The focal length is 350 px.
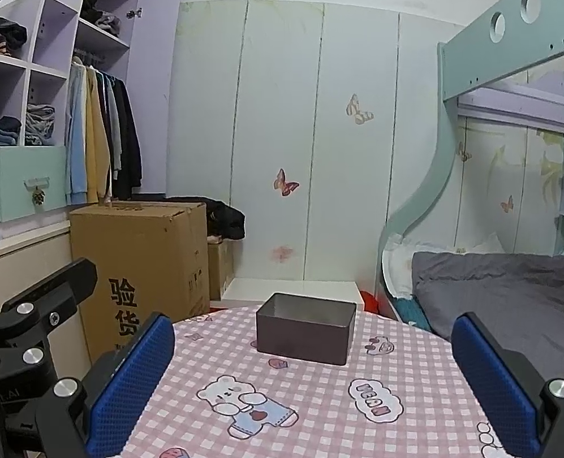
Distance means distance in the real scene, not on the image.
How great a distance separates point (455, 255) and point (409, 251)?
242 mm

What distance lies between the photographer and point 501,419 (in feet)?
0.232

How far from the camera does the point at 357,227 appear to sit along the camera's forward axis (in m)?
1.733

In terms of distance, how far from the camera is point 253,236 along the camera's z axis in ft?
5.834

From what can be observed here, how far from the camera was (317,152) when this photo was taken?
5.509 ft

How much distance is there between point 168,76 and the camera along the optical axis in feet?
5.243

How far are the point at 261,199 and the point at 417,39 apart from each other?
1.176 meters

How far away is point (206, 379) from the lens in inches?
17.62

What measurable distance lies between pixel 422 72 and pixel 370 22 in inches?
14.77

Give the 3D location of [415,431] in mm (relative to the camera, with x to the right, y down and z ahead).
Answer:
(149, 238, 336)

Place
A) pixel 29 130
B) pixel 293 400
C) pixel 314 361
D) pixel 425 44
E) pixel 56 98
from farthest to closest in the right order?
1. pixel 425 44
2. pixel 56 98
3. pixel 29 130
4. pixel 314 361
5. pixel 293 400

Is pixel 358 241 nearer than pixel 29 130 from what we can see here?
No

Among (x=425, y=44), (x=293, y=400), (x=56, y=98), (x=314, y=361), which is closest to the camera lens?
(x=293, y=400)

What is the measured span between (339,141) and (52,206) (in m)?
1.318

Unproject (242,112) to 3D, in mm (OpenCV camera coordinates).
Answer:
(-203, -576, 1667)

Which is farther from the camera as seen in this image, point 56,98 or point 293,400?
point 56,98

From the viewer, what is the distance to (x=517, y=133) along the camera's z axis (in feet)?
5.088

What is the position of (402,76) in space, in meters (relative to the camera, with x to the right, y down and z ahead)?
(0.598, -0.771, 1.570)

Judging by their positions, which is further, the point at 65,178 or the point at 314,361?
the point at 65,178

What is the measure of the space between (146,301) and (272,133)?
1.000 metres

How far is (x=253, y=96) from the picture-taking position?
5.411 ft

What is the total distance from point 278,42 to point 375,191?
910 mm

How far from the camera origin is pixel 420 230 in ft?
5.565
